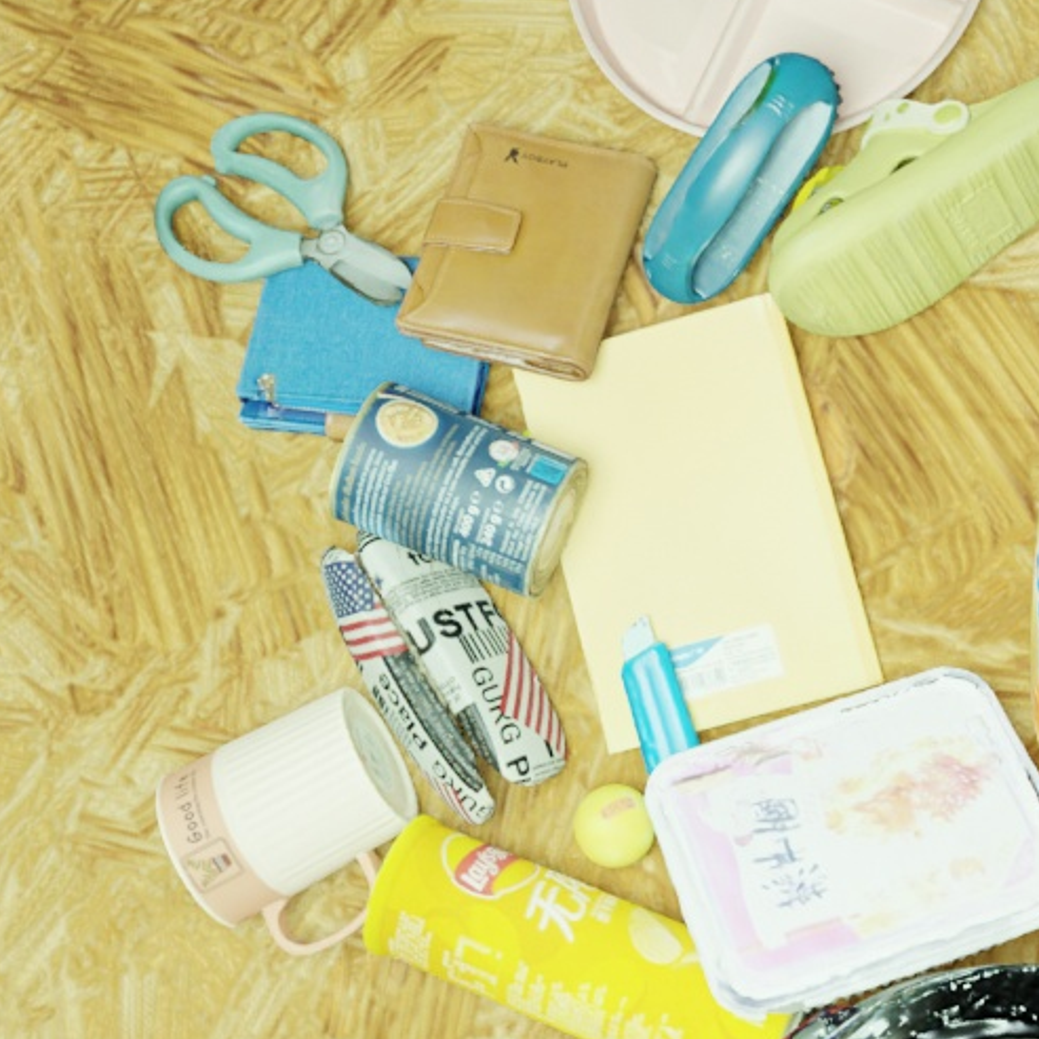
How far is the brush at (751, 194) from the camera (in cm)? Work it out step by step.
Edges: (817, 59), (665, 296)
Real span across the line of sight ≈ 14.1 cm
Span in pixels = √((817 − 665)² + (296 − 59)²) = 282 px
Focal length ≈ 1930 px
Depth = focal length × real span ÷ span in pixels = 1930 × 14.1 ÷ 282 = 96.5 cm
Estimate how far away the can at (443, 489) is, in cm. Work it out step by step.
Edges: (344, 443), (567, 533)
Real span across the line of sight ≈ 12.0 cm
Span in pixels = √((567 − 344)² + (533 − 443)²) = 240 px
Depth = focal length × real span ÷ span in pixels = 1930 × 12.0 ÷ 240 = 96.5 cm
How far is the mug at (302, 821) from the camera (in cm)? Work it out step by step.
Edges: (184, 887), (411, 774)
Real span across the line of sight ≈ 12.7 cm
Span in pixels = √((411 − 184)² + (887 − 774)²) = 254 px
Depth = focal length × real span ÷ span in pixels = 1930 × 12.7 ÷ 254 = 96.5 cm
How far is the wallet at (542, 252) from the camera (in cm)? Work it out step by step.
Edges: (562, 141), (488, 361)
Real span across the line of sight ≈ 12.2 cm
Span in pixels = √((562 − 488)² + (361 − 141)²) = 232 px
Depth = focal length × real span ÷ span in pixels = 1930 × 12.2 ÷ 232 = 101.5 cm
